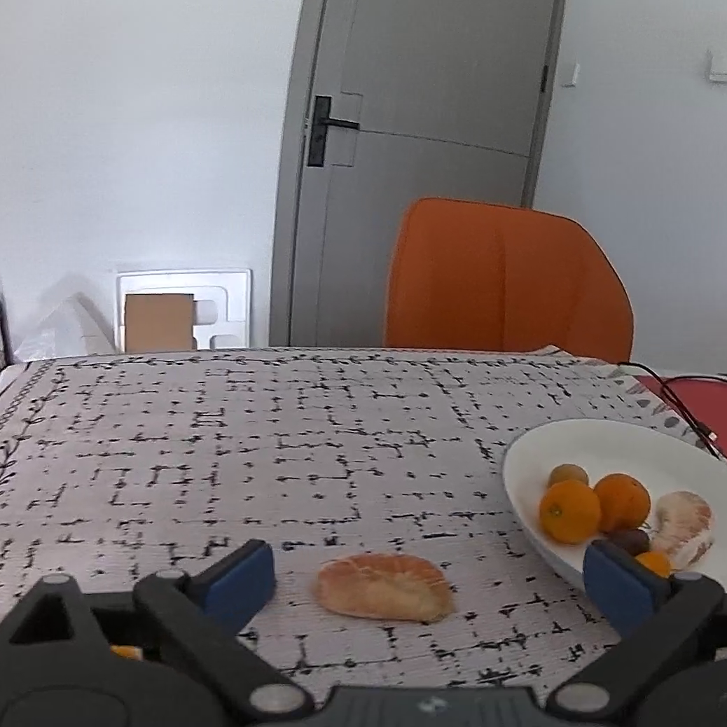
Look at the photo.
To slide the orange at 566,512 away from the centre of the photo, which side of it should I push, right or left?
Left
If only the left half of the picture were kept, would the orange at 566,512 be cropped out?
Yes
